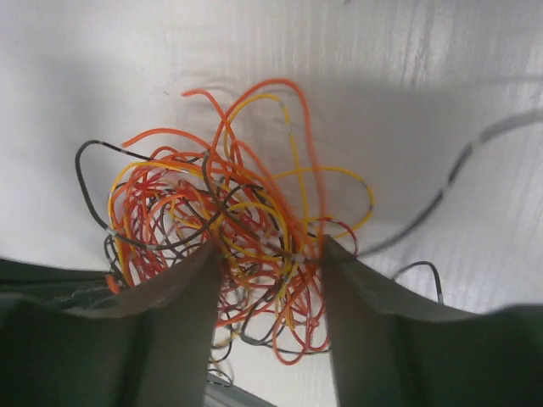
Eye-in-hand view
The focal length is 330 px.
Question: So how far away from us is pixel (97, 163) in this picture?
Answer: Relative to the camera, pixel (97, 163) sits at a depth of 229 mm.

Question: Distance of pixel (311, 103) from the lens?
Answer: From the lens, pixel (311, 103) is about 138 mm away.

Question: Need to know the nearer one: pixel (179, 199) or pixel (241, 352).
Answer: Of pixel (179, 199) and pixel (241, 352), the one in front from the camera's view is pixel (179, 199).

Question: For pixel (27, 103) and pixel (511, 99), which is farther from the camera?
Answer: Looking at pixel (27, 103) and pixel (511, 99), the one further back is pixel (27, 103).

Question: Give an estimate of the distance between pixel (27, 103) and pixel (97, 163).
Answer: The actual distance between pixel (27, 103) and pixel (97, 163) is close to 75 mm.

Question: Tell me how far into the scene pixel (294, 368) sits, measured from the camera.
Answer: Pixel (294, 368) has a depth from the camera of 227 mm.

